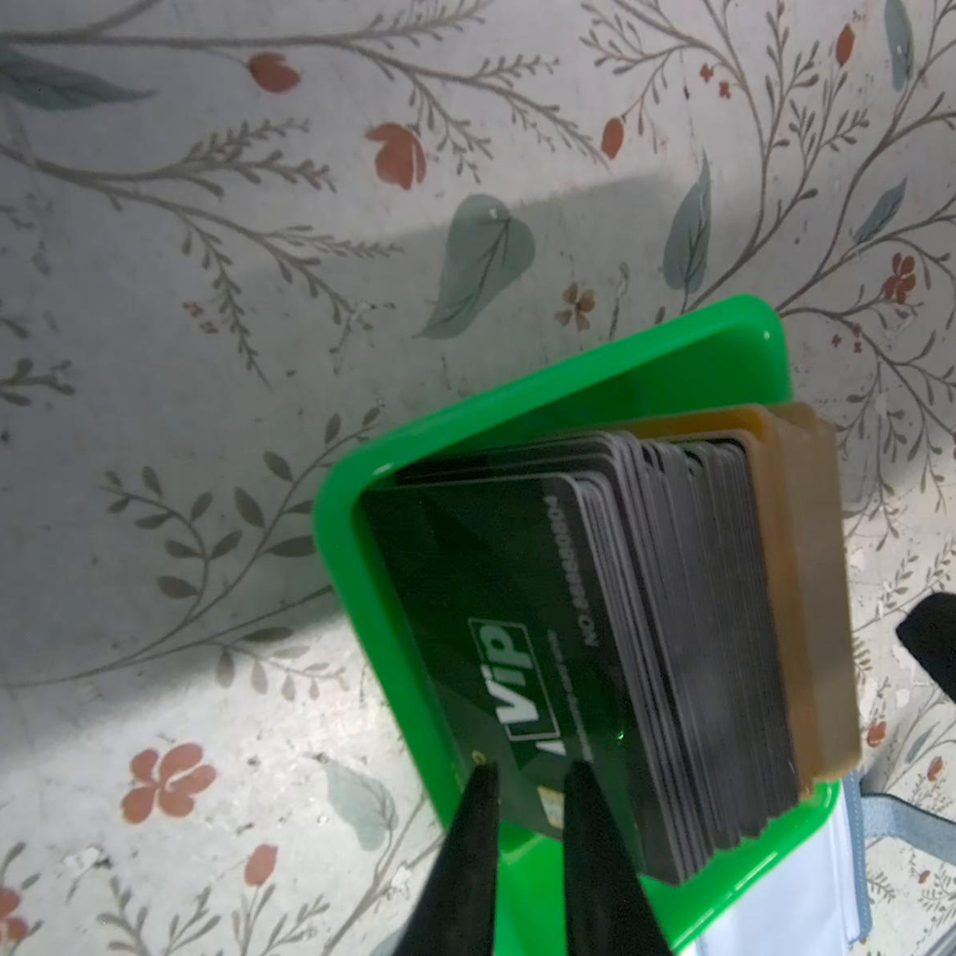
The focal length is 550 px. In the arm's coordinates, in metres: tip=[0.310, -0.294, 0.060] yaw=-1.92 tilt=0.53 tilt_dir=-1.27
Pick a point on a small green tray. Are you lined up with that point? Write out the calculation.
Small green tray: at (714, 358)
Going straight down, the gripper lands at: (464, 709)
Gap right in the picture ≈ 0.048 m
Gap up in the picture ≈ 0.072 m
Picture right, in the arm's axes = (cos(yaw), sin(yaw)) = (cos(-1.92), sin(-1.92)) = (-0.342, -0.940)
Picture up, in the arm's axes = (-sin(yaw), cos(yaw)) = (0.940, -0.342)
Move = gap right × picture right + gap up × picture up = 0.048 × (-0.342, -0.940) + 0.072 × (0.940, -0.342) = (0.051, -0.070) m
Goal = tip + move = (0.310, -0.294) + (0.051, -0.070) = (0.361, -0.364) m
Length of the move = √(0.051² + (-0.070)²) = 0.087 m
Lined up (within 0.02 m)? 0.087 ≥ 0.02, so no
